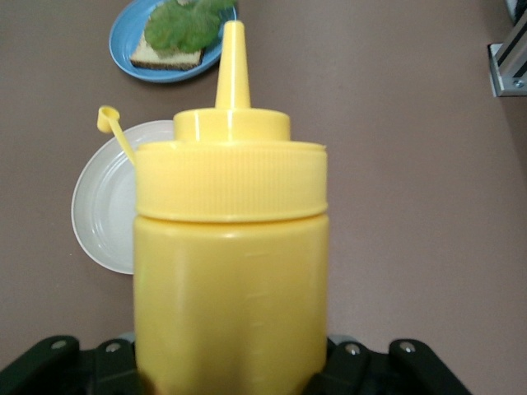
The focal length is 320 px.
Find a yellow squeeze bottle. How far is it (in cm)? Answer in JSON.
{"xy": [231, 225], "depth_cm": 7.8}
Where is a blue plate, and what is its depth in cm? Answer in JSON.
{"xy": [128, 26], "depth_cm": 50.1}
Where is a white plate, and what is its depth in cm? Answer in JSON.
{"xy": [103, 203], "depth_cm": 39.6}
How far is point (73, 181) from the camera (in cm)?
42.3
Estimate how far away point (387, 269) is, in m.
0.34
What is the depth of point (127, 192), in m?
0.40
